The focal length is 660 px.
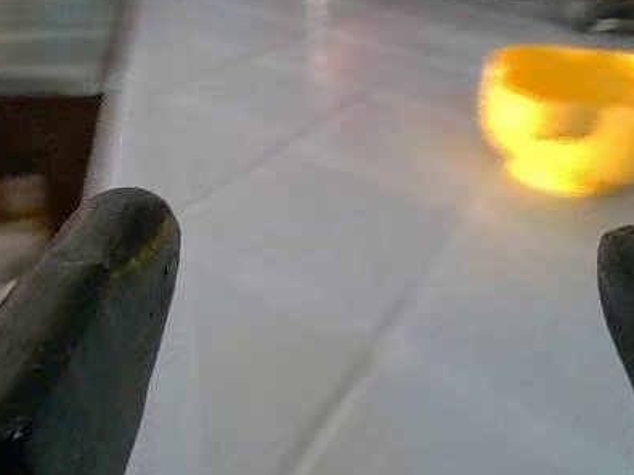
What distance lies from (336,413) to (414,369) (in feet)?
0.106

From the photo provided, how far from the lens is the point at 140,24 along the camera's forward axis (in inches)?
21.66

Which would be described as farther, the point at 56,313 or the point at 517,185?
the point at 517,185

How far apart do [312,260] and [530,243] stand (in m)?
0.097

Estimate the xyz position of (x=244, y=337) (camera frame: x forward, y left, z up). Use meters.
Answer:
(0.215, 0.023, -0.032)

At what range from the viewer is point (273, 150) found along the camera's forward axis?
1.137ft

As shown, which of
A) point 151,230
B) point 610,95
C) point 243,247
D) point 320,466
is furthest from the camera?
point 610,95

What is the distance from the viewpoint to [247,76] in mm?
452

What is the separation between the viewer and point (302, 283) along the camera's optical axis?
243 millimetres

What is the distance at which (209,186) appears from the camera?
0.305 meters

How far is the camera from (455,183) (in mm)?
326

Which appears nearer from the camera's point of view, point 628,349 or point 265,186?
point 628,349

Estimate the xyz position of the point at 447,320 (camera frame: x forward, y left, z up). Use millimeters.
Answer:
(230, -46, -29)

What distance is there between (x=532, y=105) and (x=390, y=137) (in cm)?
10.5

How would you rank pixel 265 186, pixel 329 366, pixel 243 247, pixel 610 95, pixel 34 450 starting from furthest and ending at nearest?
pixel 610 95, pixel 265 186, pixel 243 247, pixel 329 366, pixel 34 450

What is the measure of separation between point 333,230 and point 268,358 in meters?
0.084

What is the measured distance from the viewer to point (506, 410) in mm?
194

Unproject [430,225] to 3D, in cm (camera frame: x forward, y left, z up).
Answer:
(28.7, -5.1, 0.5)

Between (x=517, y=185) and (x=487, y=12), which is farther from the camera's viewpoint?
(x=487, y=12)

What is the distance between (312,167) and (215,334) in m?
0.136

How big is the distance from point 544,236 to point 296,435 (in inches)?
6.26

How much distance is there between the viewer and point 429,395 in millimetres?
197

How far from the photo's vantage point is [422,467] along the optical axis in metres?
0.174
